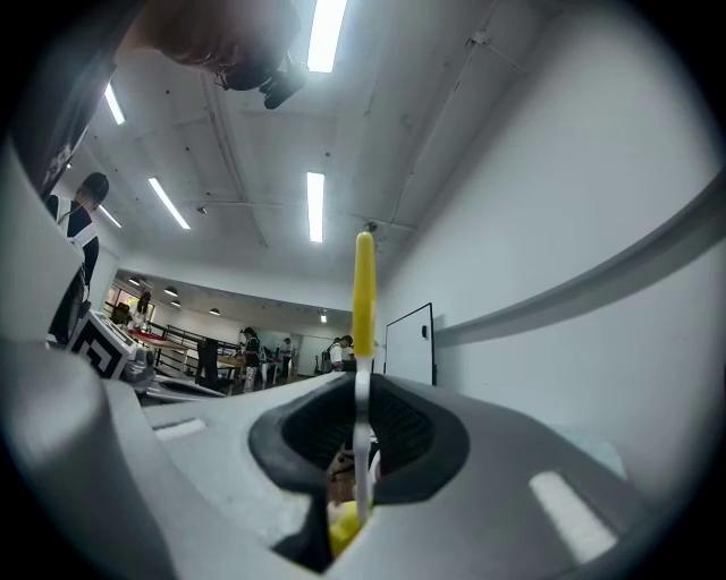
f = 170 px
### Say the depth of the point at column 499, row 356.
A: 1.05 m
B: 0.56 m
A

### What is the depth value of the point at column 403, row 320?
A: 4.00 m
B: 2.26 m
B

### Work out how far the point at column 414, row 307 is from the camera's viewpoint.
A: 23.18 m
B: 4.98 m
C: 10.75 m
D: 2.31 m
D

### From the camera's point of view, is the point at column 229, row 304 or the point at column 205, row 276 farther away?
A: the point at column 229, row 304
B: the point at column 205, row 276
A

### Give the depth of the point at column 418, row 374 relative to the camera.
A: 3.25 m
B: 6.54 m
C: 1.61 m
C

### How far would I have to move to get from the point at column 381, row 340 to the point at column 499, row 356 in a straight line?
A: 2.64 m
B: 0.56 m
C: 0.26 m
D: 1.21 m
A

